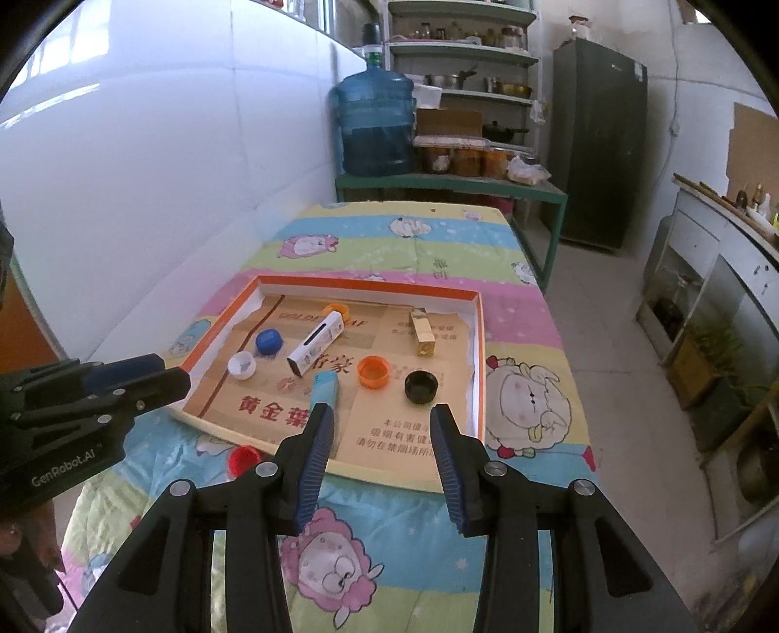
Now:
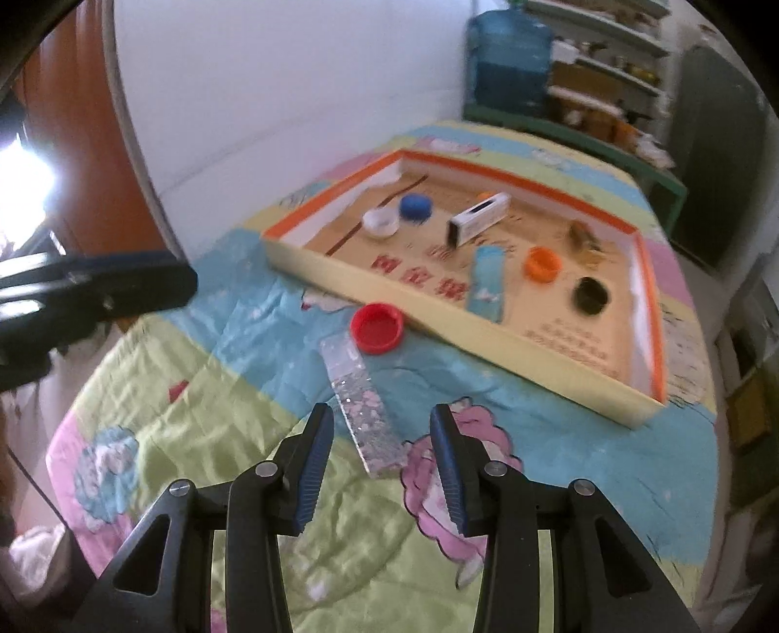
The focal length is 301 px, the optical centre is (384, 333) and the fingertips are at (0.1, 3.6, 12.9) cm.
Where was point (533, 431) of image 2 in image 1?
[368, 518]
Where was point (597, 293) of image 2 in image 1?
[428, 381]
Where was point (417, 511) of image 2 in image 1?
[296, 582]
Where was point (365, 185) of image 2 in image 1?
[233, 322]
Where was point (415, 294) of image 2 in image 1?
[268, 432]
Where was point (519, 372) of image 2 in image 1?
[351, 476]
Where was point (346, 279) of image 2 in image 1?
[218, 431]
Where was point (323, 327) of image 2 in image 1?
[214, 467]
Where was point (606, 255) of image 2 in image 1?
[445, 333]
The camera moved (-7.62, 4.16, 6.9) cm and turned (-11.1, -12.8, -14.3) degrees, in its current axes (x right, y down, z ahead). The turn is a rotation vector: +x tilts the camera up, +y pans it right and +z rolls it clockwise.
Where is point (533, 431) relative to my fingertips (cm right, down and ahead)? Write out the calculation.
Same point in image 1: (368, 518)
Lens distortion: too large to triangulate
Depth by eye ≈ 14.2 cm
Right of the camera ≈ 8.1 cm
Down from the camera ≈ 5.3 cm
From the fingertips = (right, down, depth) - fingertips = (8.1, 5.3, 14.2) - (0.1, 3.6, 12.9) = (8.0, 1.7, 1.3) cm
Would the fingertips close on that exact spot? no
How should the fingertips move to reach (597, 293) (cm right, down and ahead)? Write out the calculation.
Same point in image 1: (428, 381)
Lens distortion: too large to triangulate
Depth by eye ≈ 18.9 cm
Right of the camera ≈ 16.5 cm
Down from the camera ≈ -3.1 cm
From the fingertips = (right, down, depth) - fingertips = (16.5, -3.1, 18.9) - (0.1, 3.6, 12.9) = (16.4, -6.7, 6.0) cm
Would the fingertips close on that exact spot? no
